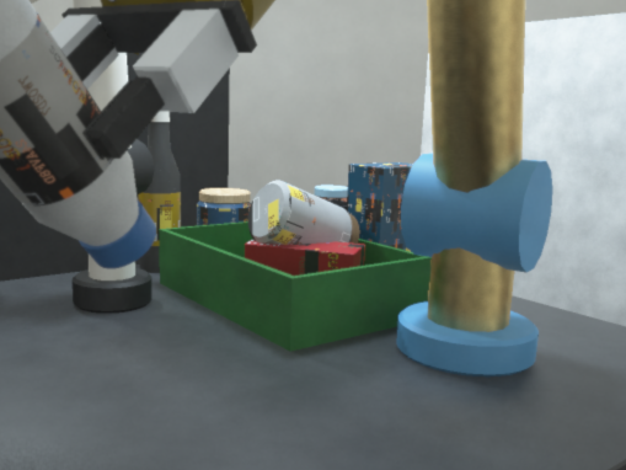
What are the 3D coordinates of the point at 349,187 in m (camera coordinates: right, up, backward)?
(0.048, 0.062, -0.860)

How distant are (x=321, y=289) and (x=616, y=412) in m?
0.283

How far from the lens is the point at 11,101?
20.5 cm

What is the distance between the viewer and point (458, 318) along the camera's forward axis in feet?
2.055

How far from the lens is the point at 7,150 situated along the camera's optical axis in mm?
216

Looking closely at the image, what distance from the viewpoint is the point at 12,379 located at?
1.811 ft

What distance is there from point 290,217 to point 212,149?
0.701 metres

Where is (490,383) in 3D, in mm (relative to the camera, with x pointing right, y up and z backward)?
(160, -134, -592)

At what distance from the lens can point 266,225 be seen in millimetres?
762

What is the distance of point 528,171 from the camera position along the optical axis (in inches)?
22.98

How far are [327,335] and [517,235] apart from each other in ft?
0.713

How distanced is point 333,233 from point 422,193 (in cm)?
19.3

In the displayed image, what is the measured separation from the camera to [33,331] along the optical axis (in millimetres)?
672

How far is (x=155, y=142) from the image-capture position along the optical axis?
0.913 meters

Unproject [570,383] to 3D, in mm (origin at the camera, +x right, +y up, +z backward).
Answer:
(234, -135, -601)

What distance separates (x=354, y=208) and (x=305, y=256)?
13.9 centimetres

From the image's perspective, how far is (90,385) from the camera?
0.547 meters
